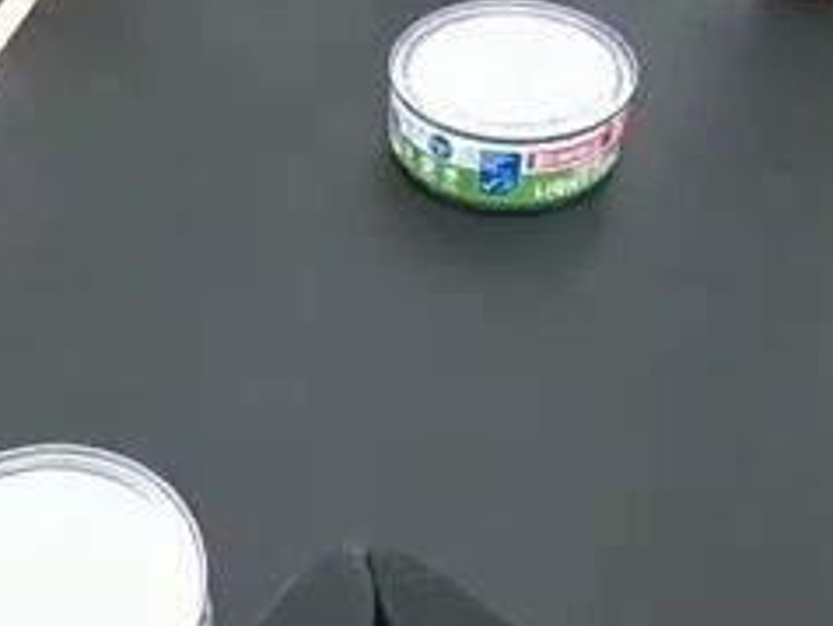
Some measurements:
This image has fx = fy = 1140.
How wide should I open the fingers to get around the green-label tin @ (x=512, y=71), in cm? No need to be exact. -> 8
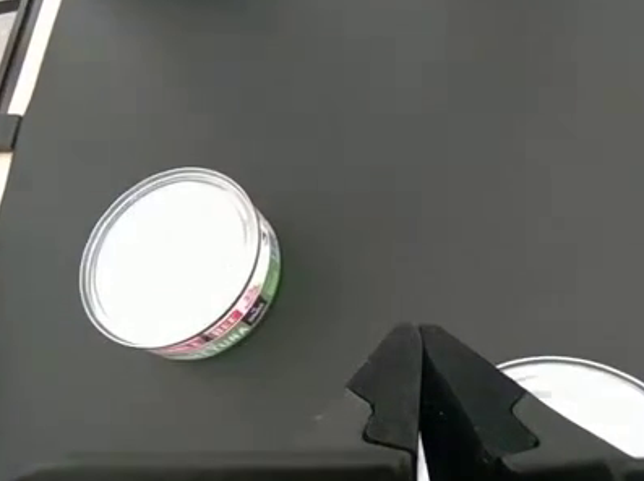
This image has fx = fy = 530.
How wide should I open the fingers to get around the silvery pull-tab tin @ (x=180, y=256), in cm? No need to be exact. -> 8
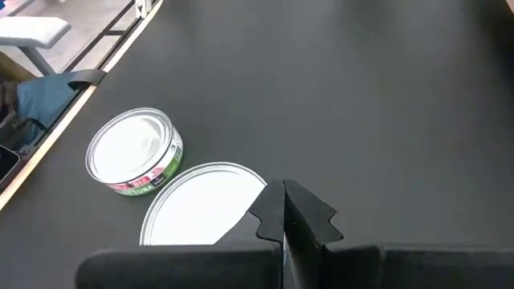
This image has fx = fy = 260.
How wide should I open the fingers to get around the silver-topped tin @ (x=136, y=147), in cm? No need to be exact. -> 8
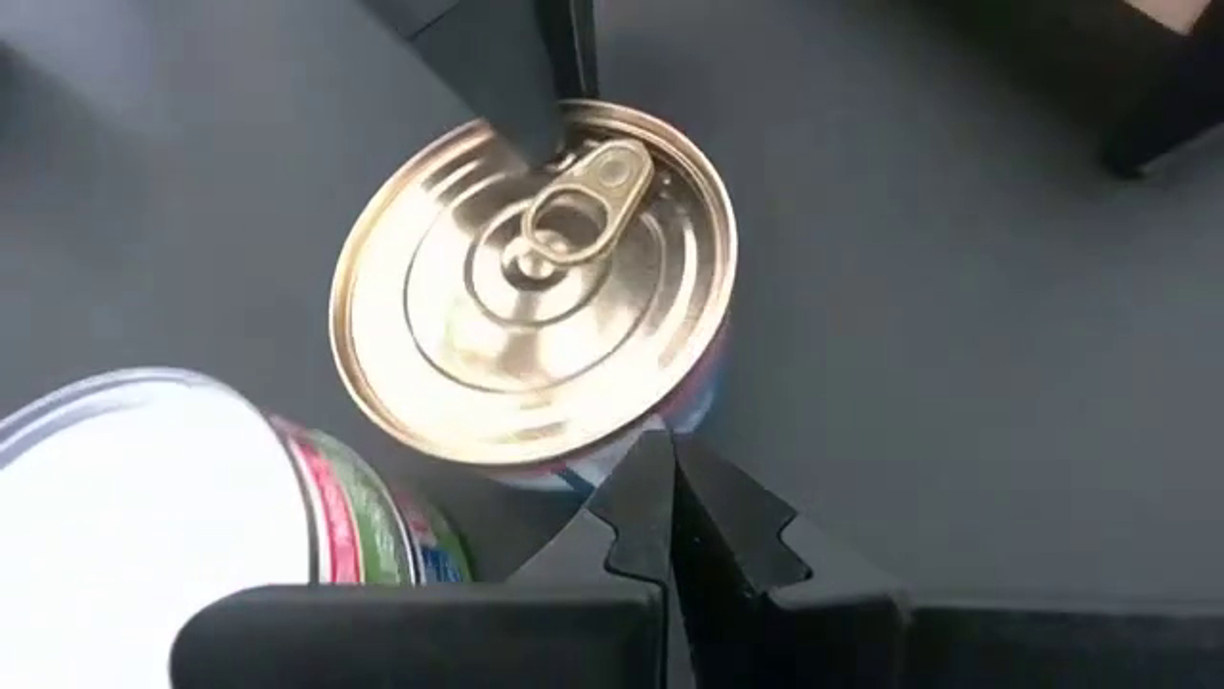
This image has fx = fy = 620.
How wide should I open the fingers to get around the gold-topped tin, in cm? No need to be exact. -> 8
